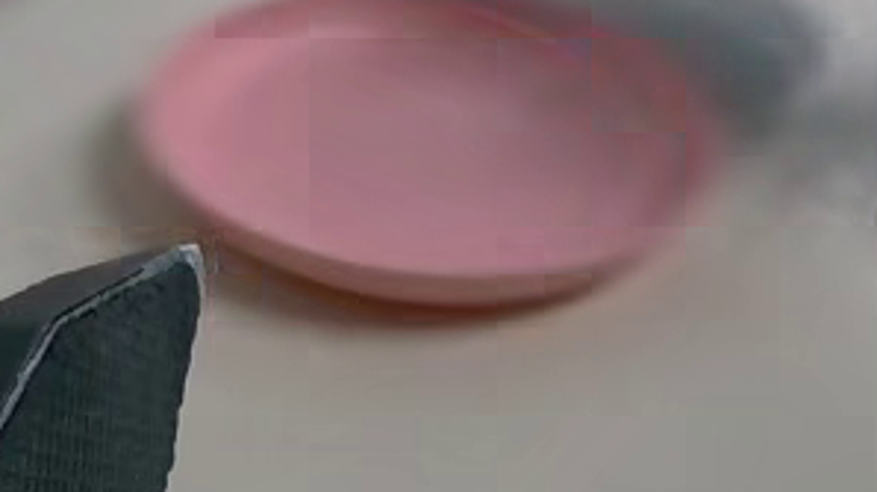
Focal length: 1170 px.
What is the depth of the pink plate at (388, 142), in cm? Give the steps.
Actual span: about 18.1 cm
Opposite edges: (138, 125), (710, 164)
Apparent span = sqrt((710 - 138)^2 + (164 - 125)^2) = 573 px
Distance = focal length * actual span / apparent span = 1170 * 18.1 / 573 = 37.0 cm
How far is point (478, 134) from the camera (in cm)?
40.9
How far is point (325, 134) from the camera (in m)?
0.396
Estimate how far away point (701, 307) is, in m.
0.346
